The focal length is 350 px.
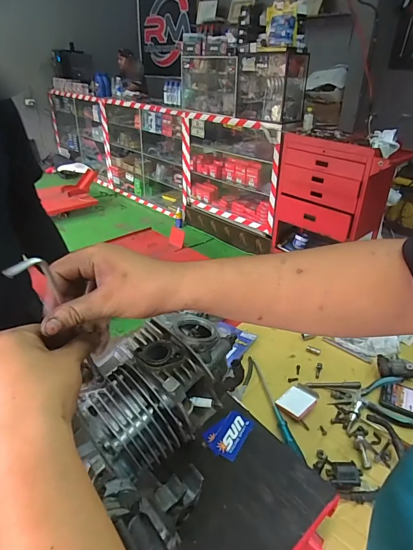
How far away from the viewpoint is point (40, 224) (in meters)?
0.813

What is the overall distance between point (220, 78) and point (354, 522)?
271.3 cm

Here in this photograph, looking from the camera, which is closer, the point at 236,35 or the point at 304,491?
the point at 304,491

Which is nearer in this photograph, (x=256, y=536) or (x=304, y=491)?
(x=256, y=536)

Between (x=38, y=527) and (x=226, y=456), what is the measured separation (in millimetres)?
397

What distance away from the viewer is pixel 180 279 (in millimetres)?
336

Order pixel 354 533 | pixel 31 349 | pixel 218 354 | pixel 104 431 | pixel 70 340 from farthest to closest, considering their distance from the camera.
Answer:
pixel 354 533 > pixel 218 354 > pixel 104 431 > pixel 70 340 > pixel 31 349

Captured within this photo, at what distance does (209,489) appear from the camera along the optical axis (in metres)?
0.505

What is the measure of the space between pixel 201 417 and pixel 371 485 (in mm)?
442

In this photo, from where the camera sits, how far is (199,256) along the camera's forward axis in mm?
2607

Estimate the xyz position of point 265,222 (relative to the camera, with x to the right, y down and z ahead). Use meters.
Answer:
(0.463, -0.423, 2.739)

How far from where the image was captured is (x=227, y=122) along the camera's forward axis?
260.2 centimetres

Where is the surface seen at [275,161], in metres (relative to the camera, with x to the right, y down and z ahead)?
(0.469, -0.774, 2.340)

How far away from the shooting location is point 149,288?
328 millimetres

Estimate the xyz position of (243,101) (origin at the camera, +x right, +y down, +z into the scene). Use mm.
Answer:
(271, -1263, 2478)

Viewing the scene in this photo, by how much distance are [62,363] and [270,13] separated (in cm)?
265.9

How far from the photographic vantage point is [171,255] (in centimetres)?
264.7

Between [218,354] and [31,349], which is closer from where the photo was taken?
[31,349]

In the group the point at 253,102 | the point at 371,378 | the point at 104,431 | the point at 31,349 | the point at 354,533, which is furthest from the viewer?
the point at 253,102

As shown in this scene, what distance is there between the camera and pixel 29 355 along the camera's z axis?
0.279m

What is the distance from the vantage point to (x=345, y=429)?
763mm

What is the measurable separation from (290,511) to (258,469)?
0.218 feet

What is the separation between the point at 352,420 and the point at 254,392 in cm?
21.8
